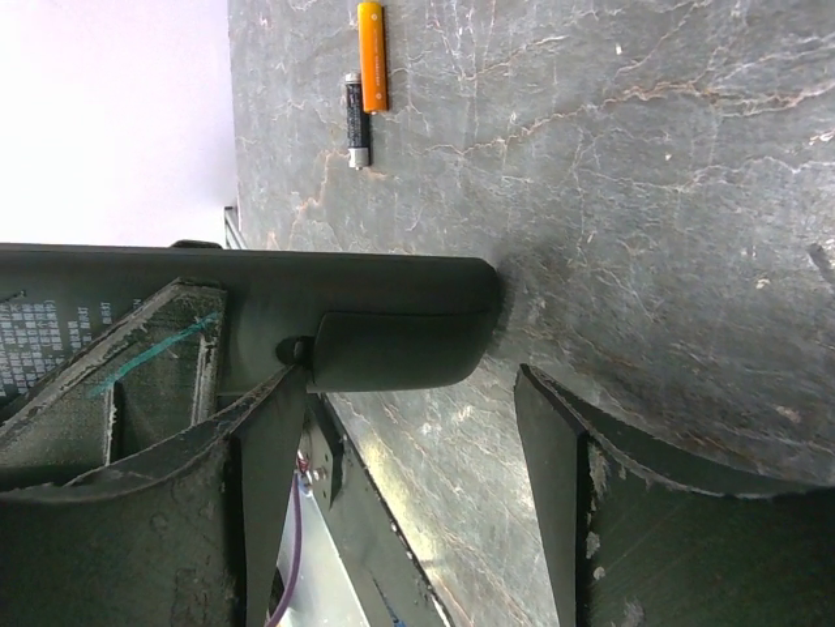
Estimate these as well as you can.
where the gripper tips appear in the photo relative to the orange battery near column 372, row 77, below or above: below
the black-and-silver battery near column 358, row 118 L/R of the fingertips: left
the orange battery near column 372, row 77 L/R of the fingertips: left
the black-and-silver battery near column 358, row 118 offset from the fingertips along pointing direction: 0.141 metres
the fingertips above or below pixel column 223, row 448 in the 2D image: above
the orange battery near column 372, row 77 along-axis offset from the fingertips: 0.133 metres
